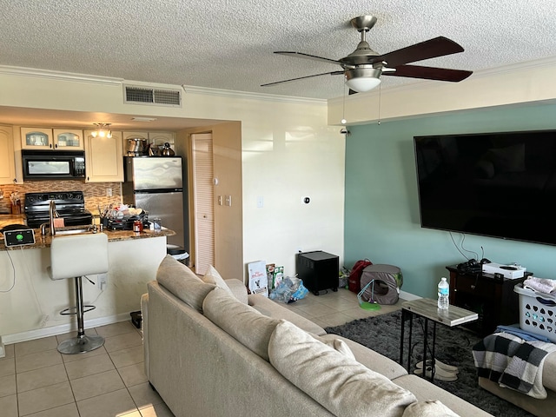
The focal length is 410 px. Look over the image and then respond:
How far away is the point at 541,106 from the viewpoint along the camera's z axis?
11.9 feet

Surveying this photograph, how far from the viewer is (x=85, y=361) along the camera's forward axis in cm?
339

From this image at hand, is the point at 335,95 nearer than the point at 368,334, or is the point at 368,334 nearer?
the point at 368,334

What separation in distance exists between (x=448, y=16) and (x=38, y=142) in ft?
17.6

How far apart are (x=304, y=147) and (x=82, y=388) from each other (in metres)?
3.64

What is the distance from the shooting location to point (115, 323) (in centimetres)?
418

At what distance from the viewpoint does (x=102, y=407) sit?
9.11ft

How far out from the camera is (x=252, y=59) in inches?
130

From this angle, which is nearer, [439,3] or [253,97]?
[439,3]

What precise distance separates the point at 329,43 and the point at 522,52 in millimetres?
1508

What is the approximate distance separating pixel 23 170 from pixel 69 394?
374 centimetres

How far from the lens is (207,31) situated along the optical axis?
2.61 meters

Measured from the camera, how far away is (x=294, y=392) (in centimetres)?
150

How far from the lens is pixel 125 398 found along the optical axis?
288 cm

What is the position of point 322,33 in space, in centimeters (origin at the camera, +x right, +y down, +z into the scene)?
(29, -113, 266)

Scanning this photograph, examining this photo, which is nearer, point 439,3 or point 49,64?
point 439,3

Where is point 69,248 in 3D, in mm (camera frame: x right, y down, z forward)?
(-1696, 328, 3361)

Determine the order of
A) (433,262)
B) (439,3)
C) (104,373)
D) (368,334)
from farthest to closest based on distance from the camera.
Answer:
(433,262) > (368,334) > (104,373) > (439,3)

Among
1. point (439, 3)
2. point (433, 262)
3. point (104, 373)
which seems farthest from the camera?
point (433, 262)

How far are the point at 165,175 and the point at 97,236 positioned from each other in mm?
2762

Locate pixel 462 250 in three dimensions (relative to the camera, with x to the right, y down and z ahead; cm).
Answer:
(194, 44, 434)

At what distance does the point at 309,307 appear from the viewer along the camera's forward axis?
15.5 ft

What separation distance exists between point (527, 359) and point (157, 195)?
4963 millimetres
